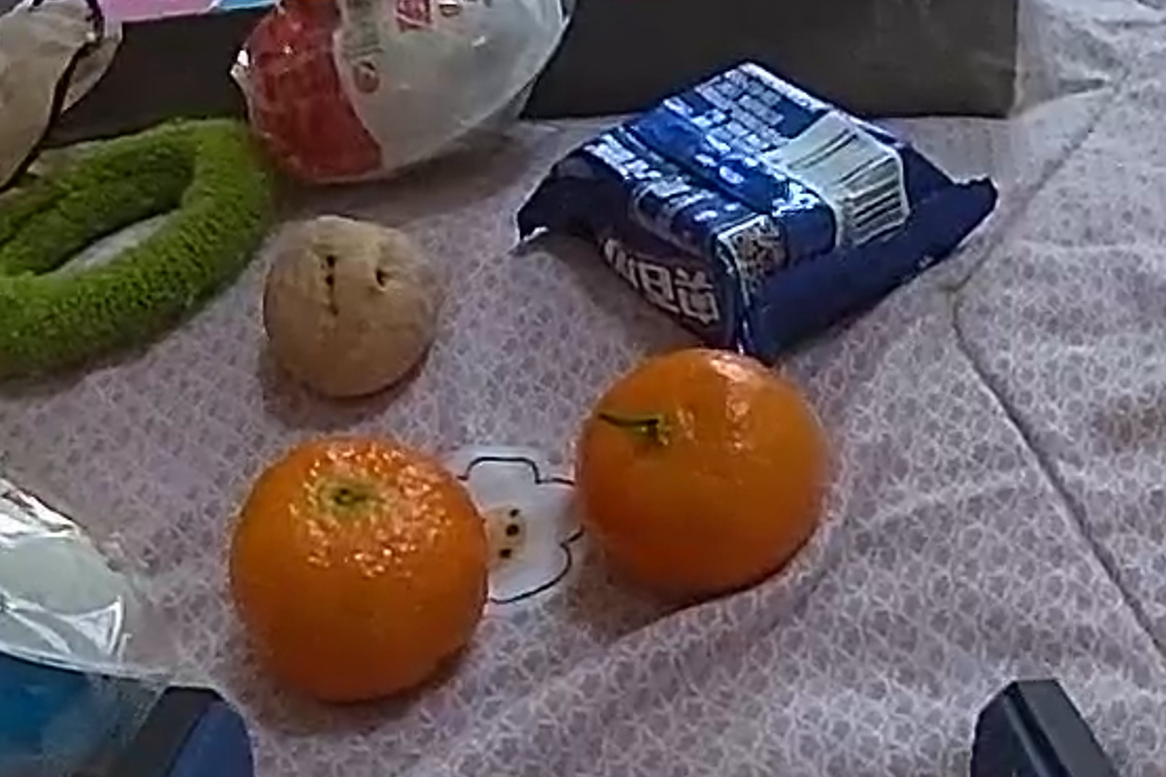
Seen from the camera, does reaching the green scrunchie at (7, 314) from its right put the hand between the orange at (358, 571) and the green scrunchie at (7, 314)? yes
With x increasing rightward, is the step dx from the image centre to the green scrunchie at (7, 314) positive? no
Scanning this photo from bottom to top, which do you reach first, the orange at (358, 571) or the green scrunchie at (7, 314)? the orange
